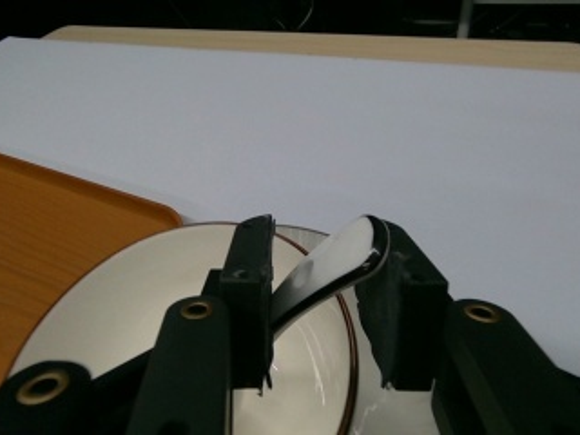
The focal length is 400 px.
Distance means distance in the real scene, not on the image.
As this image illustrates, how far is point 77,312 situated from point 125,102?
0.317 meters

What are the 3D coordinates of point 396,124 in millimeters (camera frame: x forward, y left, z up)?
(303, -81, 71)

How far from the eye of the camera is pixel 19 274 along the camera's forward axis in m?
0.257

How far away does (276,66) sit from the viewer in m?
0.401

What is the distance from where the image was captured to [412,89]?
0.332 meters

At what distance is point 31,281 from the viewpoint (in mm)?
250

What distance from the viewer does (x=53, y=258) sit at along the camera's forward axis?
0.859ft

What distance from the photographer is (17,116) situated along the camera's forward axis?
0.430 meters

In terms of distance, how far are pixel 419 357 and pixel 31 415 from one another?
0.064m

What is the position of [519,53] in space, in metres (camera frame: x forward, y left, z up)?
(0.382, -0.219, 0.157)

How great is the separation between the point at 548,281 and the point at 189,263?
0.173m

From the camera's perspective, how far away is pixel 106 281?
0.153m

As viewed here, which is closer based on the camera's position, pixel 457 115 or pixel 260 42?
pixel 457 115

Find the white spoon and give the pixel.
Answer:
(336, 263)

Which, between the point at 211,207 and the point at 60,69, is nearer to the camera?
the point at 211,207

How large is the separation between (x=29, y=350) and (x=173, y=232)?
6.5 cm

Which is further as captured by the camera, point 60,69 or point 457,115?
point 60,69

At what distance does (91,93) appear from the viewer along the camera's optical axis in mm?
436
